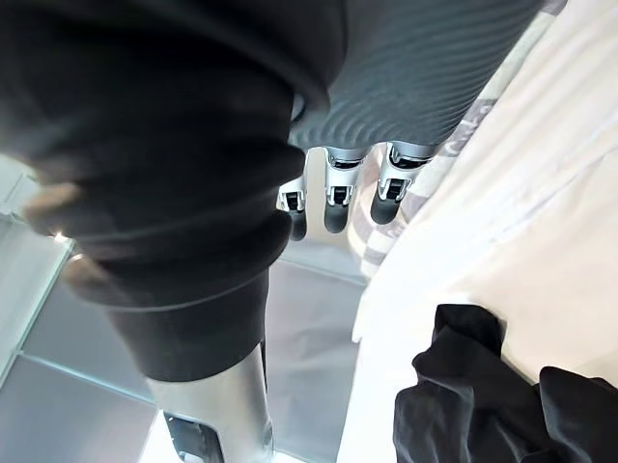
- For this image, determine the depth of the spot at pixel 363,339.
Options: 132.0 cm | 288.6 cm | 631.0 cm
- 132.0 cm
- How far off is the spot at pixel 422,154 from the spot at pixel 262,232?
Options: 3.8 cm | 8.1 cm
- 8.1 cm
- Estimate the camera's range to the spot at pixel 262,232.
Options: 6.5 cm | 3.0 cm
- 6.5 cm
